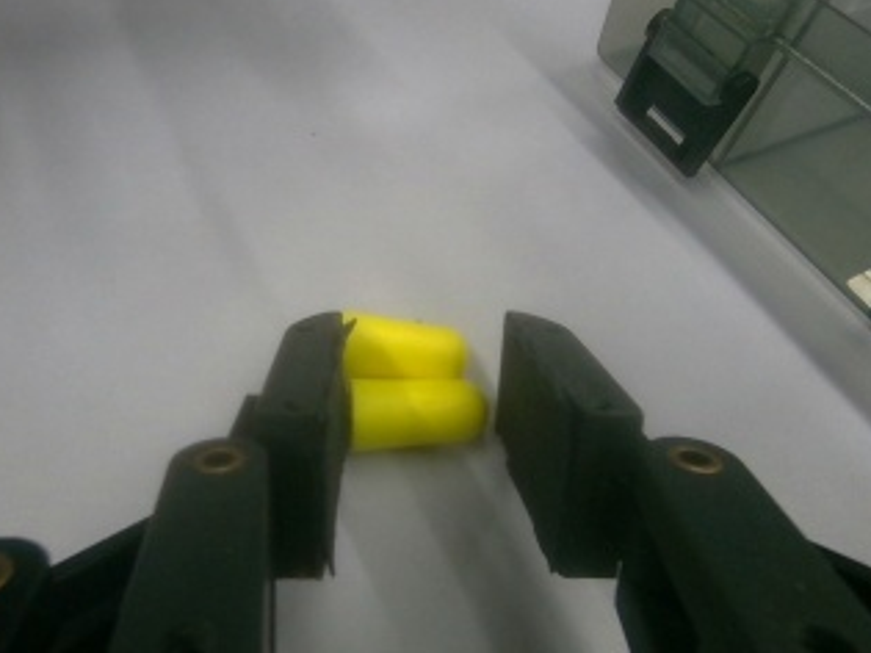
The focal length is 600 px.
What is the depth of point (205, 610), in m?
0.048
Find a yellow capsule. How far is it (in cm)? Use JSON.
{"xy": [429, 410], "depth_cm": 10.2}
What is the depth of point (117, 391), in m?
0.115
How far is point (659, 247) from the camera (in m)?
0.132
